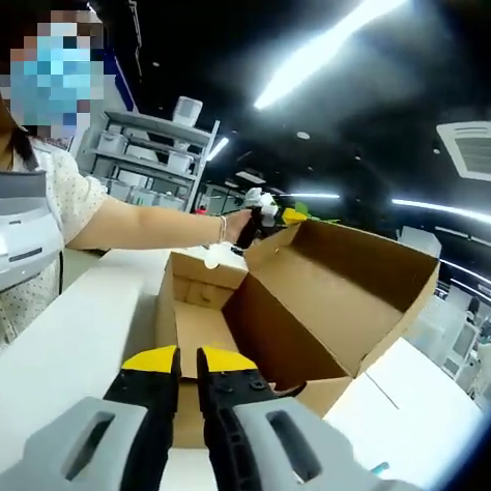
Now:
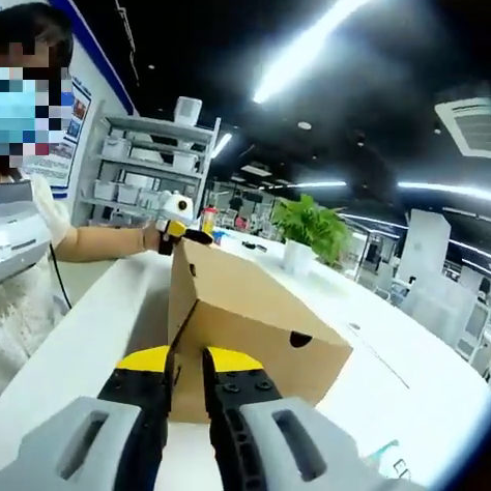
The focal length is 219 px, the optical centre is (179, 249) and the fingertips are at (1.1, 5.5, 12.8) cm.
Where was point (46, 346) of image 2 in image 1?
[23, 340]
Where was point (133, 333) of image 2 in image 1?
[127, 339]
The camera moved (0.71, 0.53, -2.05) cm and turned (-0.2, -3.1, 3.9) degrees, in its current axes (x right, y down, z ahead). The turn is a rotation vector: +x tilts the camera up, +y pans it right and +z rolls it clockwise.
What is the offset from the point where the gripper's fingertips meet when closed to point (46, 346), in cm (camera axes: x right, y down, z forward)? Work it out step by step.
Same point in image 1: (23, 340)
Lens distortion: too large to triangulate
Estimated depth ≈ 19.2 cm
Right of the camera ≈ -14.9 cm
Down from the camera ≈ 10.8 cm
From the fingertips = (right, down, depth) − fingertips = (-14.9, 10.8, 19.2) − (1.1, 5.5, 12.8) = (-16.0, 5.3, 6.4) cm
Between the fingers? no
